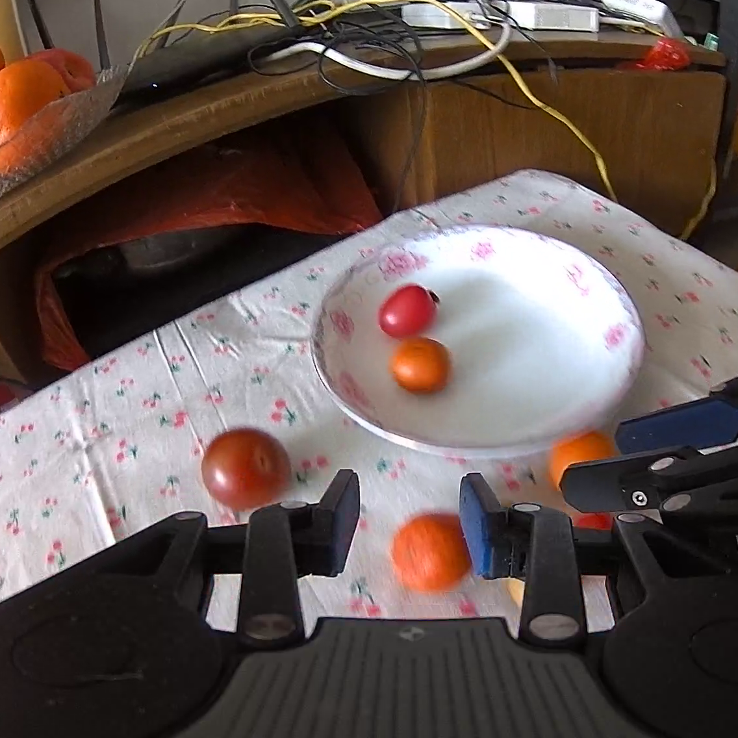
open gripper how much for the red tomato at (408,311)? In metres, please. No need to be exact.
0.03 metres
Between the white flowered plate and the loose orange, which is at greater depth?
the white flowered plate
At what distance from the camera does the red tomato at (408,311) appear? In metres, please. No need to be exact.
0.27 metres
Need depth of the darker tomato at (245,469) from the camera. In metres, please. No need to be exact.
0.20 metres
